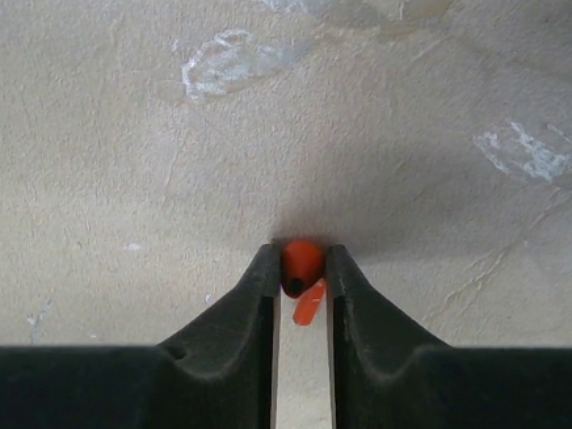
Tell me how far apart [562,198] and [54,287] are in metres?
0.155

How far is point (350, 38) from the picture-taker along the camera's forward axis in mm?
117

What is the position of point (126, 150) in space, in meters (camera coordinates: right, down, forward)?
(-0.042, -0.017, 0.139)

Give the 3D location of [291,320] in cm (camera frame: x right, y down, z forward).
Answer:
(0.2, 3.4, 16.9)

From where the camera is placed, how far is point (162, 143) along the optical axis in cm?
13.6

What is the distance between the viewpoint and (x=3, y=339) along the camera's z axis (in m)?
0.186

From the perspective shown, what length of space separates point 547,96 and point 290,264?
0.079 metres

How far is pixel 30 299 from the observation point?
174 mm

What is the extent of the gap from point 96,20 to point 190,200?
52mm

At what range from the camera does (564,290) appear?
0.151 meters

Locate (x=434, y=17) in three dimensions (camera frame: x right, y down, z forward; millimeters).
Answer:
(33, -44, 112)

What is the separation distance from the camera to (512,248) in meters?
0.144

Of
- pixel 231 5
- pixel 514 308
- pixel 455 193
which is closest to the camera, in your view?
pixel 231 5

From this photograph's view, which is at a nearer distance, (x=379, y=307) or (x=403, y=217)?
(x=379, y=307)

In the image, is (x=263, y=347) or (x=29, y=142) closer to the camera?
(x=263, y=347)

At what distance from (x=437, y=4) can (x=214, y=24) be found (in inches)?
1.98

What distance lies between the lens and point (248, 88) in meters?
0.126

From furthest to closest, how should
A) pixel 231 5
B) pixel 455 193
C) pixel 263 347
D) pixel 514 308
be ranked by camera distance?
pixel 514 308 > pixel 455 193 > pixel 231 5 > pixel 263 347

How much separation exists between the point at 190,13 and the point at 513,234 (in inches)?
4.05

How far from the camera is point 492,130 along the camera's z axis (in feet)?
0.412

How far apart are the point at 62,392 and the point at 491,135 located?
0.387ft

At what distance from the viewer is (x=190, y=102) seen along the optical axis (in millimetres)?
129

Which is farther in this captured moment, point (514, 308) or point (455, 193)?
point (514, 308)
